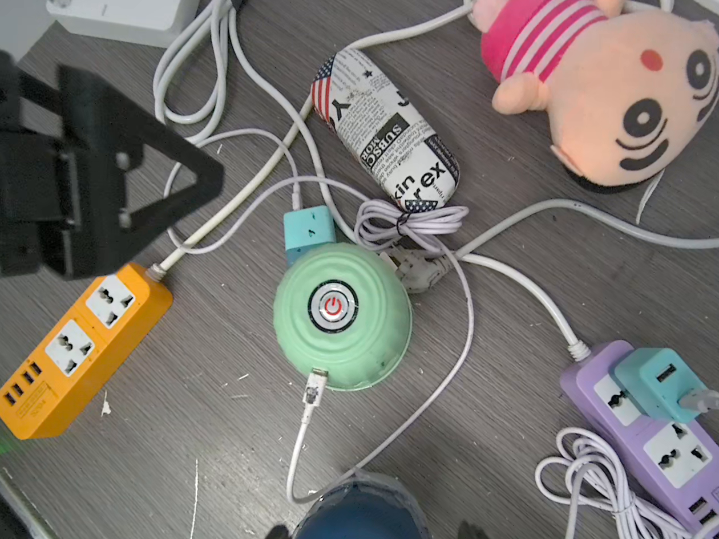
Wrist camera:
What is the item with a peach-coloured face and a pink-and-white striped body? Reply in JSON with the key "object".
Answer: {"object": "plush toy"}
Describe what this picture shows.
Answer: A gripper camera looks down on a grey wood-look surface with two power strips, tangled white cables, a round green device with a power button, a patterned case and a plush toy.
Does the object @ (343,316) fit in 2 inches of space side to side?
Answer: Nope.
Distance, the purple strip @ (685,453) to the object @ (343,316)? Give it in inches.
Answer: 9.9 inches.
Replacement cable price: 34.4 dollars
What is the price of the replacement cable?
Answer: The replacement cable costs 34.4 dollars.
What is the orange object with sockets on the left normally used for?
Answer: Powering several electrical devices
